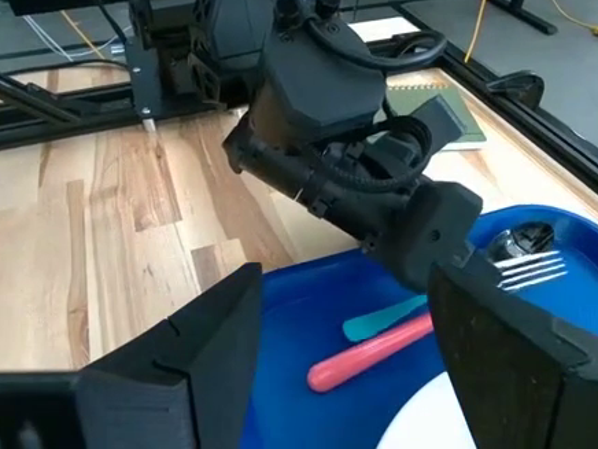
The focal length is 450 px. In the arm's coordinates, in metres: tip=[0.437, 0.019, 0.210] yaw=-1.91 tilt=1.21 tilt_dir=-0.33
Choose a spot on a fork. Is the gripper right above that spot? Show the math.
Fork: pixel (412, 332)
Where the gripper would land: below the picture
Gap right in the picture ≈ 0.061 m
Gap up in the picture ≈ 0.112 m
Picture right, in the arm's axes = (cos(yaw), sin(yaw)) = (cos(-1.91), sin(-1.91)) = (-0.333, -0.943)
Picture up, in the arm's axes = (-sin(yaw), cos(yaw)) = (0.943, -0.333)
Move = gap right × picture right + gap up × picture up = 0.061 × (-0.333, -0.943) + 0.112 × (0.943, -0.333) = (0.085, -0.095) m
New position = tip + move = (0.437, 0.019) + (0.085, -0.095) = (0.522, -0.076) m
Distance to move = √(0.085² + (-0.095)²) = 0.127 m
Lined up (within 0.02 m)? 0.127 ≥ 0.02, so no
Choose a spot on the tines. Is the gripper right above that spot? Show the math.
Tines: pixel (531, 273)
Where the gripper would land: below the picture
Gap right in the picture ≈ 0.174 m
Gap up in the picture ≈ 0.174 m
Picture right, in the arm's axes = (cos(yaw), sin(yaw)) = (cos(-1.91), sin(-1.91)) = (-0.333, -0.943)
Picture up, in the arm's axes = (-sin(yaw), cos(yaw)) = (0.943, -0.333)
Move = gap right × picture right + gap up × picture up = 0.174 × (-0.333, -0.943) + 0.174 × (0.943, -0.333) = (0.106, -0.222) m
New position = tip + move = (0.437, 0.019) + (0.106, -0.222) = (0.543, -0.203) m
Distance to move = √(0.106² + (-0.222)²) = 0.246 m
Lined up (within 0.02 m)? 0.246 ≥ 0.02, so no
